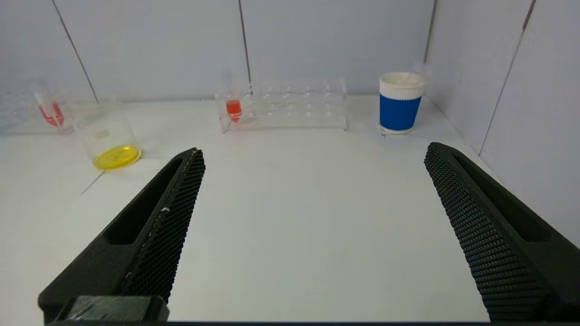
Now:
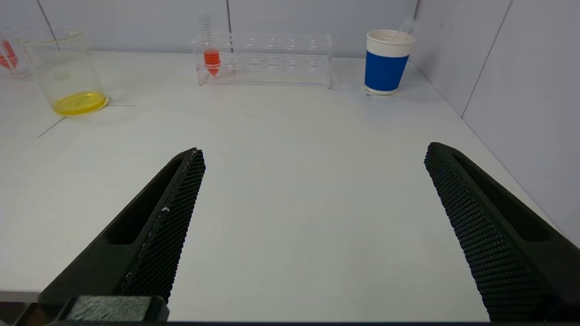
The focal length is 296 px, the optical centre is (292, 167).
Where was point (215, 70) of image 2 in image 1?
[236, 119]
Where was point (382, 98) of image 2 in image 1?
[398, 137]
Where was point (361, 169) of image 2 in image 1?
[379, 215]
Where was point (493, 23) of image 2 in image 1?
[502, 66]
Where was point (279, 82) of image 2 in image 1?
[297, 126]
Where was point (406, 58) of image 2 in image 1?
[418, 99]
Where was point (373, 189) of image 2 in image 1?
[392, 236]
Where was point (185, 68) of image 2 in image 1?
[209, 117]
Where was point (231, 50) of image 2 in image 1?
[251, 99]
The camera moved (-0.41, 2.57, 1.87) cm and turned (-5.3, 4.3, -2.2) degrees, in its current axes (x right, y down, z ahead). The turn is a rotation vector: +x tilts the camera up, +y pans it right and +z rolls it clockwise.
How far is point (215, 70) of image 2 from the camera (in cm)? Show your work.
Match in image 1: (236, 119)
Lens distortion: small
Without the rotation = (236, 119) rotated by (5.3, -4.3, 2.2) degrees = (214, 87)
Shift in y = 87 − 70 = 17 px
Pixels from centre = 87 − 167 = -80 px
Depth = (focal length × move down − pixels from centre × move ahead) / shift = (296 × 2.57 − (-80) × 1.87) / 17 = (760.72 − (-149.6)) / 17 = 910.32 / 17 = 53.5 cm
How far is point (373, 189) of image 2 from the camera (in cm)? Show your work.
Match in image 1: (392, 236)
Lens distortion: small
Without the rotation = (392, 236) rotated by (5.3, -4.3, 2.2) degrees = (364, 210)
Shift in y = 210 − 189 = 21 px
Pixels from centre = 210 − 167 = 43 px
Depth = (focal length × move down − pixels from centre × move ahead) / shift = (296 × 2.57 − 43 × 1.87) / 21 = (760.72 − 80.41) / 21 = 680.31 / 21 = 32.4 cm
